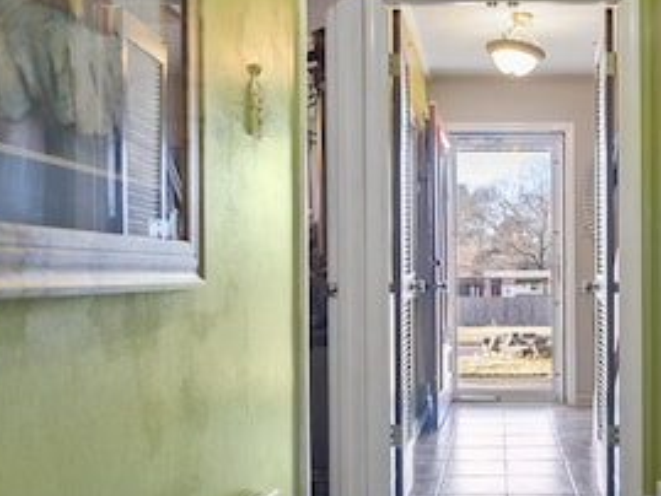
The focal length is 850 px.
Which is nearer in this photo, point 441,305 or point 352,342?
point 352,342

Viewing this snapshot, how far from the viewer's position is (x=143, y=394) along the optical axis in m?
1.31

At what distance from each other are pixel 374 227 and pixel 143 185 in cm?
189

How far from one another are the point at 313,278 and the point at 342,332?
53cm

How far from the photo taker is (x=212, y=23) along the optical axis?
1.61 m

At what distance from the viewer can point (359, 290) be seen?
313 centimetres

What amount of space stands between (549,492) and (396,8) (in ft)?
6.90

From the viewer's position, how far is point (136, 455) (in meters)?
1.29

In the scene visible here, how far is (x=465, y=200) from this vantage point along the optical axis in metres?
7.04

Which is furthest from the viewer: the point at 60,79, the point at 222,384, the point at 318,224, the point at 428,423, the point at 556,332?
the point at 556,332

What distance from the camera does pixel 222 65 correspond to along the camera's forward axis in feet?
5.50

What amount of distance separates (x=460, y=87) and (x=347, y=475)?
12.6ft

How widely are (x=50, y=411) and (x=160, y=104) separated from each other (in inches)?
19.6

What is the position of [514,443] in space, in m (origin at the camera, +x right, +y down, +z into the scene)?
(1.04, 1.12, 4.70)

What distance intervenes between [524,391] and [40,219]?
5.95m

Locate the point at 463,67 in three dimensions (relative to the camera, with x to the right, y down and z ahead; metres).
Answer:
(0.94, -1.27, 6.01)

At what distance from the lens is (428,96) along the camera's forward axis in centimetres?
615

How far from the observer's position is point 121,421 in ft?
4.07

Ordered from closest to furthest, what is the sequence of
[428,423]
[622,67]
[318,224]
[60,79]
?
1. [60,79]
2. [622,67]
3. [318,224]
4. [428,423]

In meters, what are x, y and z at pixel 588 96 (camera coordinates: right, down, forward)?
(1.89, -1.12, 6.07)

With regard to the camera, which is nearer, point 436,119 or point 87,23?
point 87,23

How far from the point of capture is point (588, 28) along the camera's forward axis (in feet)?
16.1

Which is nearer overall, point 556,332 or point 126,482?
point 126,482
